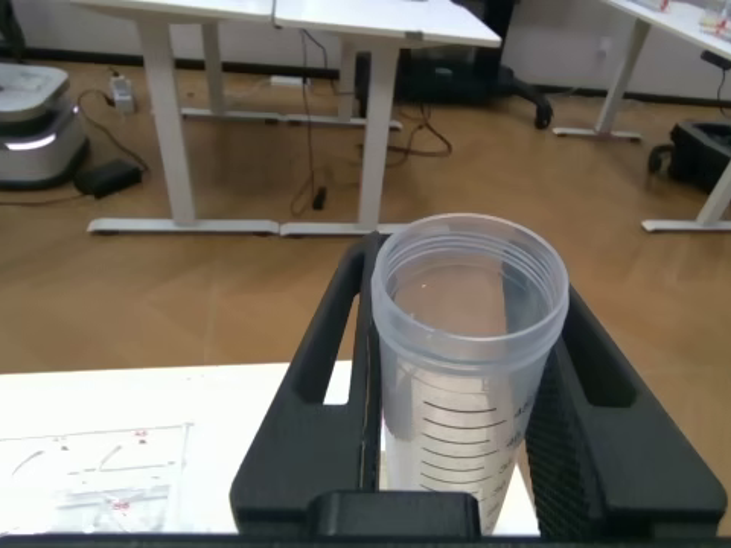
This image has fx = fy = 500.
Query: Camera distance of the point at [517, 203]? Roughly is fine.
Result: About 206 cm.
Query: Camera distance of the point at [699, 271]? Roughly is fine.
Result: About 178 cm.
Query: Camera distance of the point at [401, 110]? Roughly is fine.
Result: About 274 cm.
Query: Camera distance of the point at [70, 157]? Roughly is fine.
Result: About 190 cm.
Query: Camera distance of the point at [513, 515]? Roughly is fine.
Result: About 30 cm.
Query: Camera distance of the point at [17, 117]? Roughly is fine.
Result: About 167 cm.
